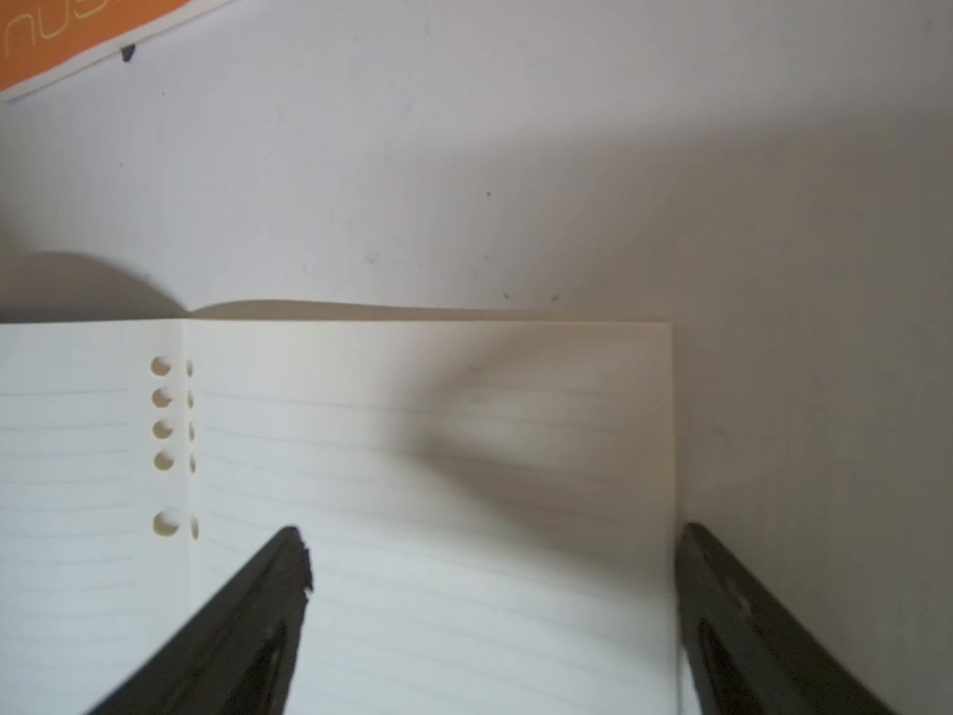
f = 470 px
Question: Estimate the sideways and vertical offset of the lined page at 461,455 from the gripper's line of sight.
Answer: 0.4 cm left and 0.3 cm up.

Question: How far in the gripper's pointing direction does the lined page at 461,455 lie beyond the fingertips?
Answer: The lined page at 461,455 is 2.4 cm ahead.

